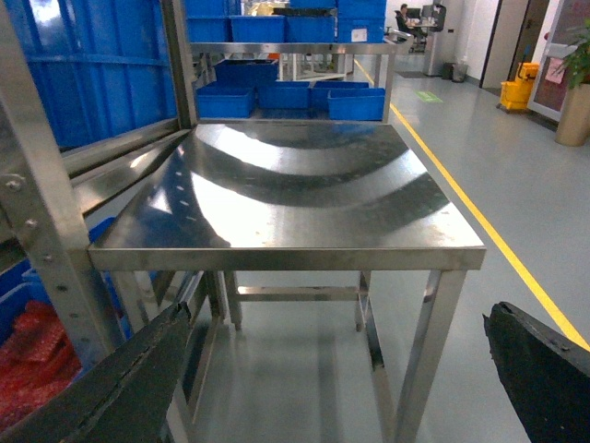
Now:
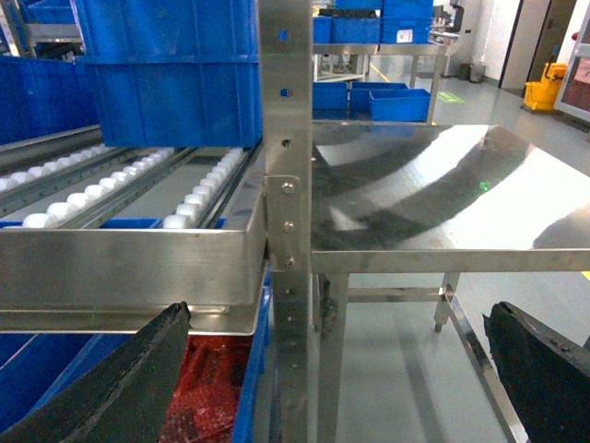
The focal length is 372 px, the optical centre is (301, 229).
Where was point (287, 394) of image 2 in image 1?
hidden
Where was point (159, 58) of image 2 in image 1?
hidden
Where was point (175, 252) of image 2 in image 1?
out of view
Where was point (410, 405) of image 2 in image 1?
[313, 403]
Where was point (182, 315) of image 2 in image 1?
on the gripper
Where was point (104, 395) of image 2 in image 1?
on the gripper
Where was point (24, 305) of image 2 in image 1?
out of view
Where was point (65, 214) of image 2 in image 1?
out of view
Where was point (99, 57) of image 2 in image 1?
out of view
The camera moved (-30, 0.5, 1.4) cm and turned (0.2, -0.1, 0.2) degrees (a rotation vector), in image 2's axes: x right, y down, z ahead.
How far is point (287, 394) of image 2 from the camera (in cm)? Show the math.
Same point in image 1: hidden, so can't triangulate
Depth by eye ≈ 58.3 cm
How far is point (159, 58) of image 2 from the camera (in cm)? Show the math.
Same point in image 1: hidden, so can't triangulate
Depth by eye ≈ 65.6 cm
